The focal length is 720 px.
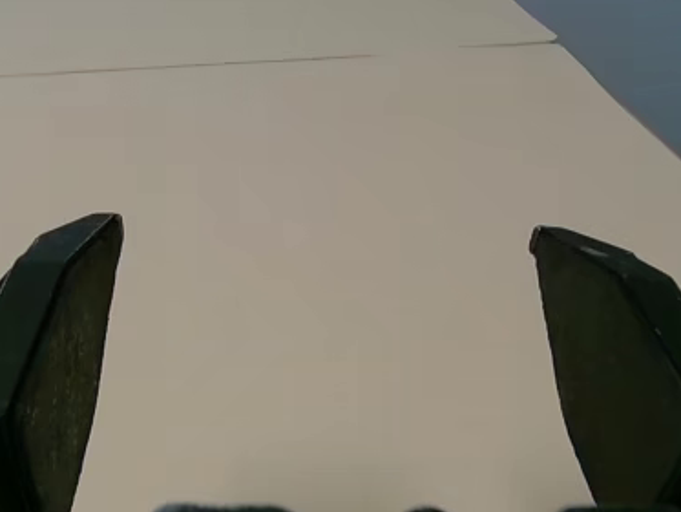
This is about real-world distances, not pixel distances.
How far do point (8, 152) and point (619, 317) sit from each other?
0.332 metres

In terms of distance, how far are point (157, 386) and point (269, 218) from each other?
10.0 centimetres

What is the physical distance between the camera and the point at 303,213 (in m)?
0.314

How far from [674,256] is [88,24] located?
39.4cm

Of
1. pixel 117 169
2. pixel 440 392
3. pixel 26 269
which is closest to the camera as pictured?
pixel 26 269

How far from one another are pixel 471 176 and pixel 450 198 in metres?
0.022

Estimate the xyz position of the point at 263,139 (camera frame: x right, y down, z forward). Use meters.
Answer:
(-0.040, -0.059, 0.363)

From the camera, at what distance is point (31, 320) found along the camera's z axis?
80mm

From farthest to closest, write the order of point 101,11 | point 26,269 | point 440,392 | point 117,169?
point 101,11 → point 117,169 → point 440,392 → point 26,269

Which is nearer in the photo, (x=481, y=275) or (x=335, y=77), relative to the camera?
(x=481, y=275)

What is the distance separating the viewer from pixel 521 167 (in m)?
0.349

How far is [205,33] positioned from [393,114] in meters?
0.166

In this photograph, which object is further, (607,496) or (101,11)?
(101,11)

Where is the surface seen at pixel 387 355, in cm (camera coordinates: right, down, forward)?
(1.6, 3.3, 25.2)

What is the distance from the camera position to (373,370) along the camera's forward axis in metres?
0.246

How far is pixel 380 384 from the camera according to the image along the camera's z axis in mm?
241

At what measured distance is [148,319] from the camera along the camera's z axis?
261mm

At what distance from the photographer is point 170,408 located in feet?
0.754

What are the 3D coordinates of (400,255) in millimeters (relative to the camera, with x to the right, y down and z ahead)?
(24, -1, 295)

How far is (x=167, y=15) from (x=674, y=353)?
0.475 metres

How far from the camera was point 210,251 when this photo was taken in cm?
29.1

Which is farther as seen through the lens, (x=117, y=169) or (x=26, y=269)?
(x=117, y=169)

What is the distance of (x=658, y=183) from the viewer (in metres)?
0.342
